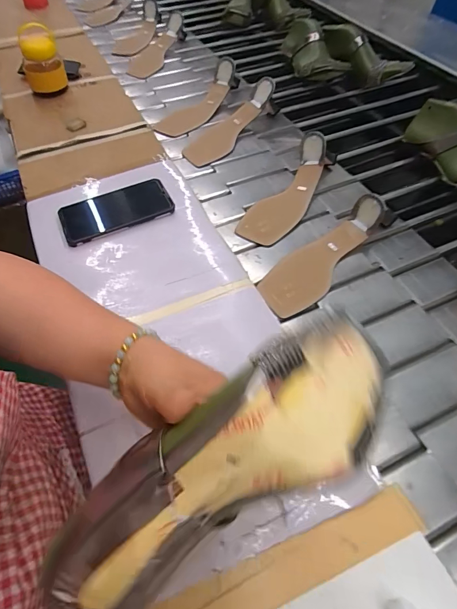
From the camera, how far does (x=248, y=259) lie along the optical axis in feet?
1.83

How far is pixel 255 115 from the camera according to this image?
28.37 inches

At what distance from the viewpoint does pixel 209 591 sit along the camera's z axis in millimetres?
327

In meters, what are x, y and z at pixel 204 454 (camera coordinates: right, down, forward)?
(-0.015, 0.076, 0.212)

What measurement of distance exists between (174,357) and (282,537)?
0.582 ft

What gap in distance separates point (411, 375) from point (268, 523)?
0.25m

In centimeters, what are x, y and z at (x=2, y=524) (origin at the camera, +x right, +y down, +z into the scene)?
(-15.4, 14.2, 25.6)

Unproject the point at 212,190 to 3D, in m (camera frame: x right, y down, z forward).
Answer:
(-0.034, -0.212, 0.636)

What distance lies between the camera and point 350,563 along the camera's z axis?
0.34 meters

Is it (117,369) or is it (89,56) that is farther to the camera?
(89,56)

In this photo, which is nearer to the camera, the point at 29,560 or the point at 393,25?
the point at 29,560

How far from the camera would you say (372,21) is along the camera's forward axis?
97.7 cm

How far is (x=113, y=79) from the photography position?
73.3 centimetres

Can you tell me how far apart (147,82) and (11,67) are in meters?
0.36

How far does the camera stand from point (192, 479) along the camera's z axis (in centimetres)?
21.5

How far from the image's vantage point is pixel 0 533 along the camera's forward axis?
253mm

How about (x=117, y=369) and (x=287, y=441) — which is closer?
(x=287, y=441)

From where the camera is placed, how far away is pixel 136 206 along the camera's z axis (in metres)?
0.53

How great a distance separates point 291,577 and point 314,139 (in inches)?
22.96

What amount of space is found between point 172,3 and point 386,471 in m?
1.56

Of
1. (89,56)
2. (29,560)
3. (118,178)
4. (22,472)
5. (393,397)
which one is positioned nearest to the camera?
(29,560)

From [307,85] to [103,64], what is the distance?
19.34 inches

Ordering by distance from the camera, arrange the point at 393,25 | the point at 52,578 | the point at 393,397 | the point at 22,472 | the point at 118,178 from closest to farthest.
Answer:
the point at 52,578 < the point at 22,472 < the point at 393,397 < the point at 118,178 < the point at 393,25
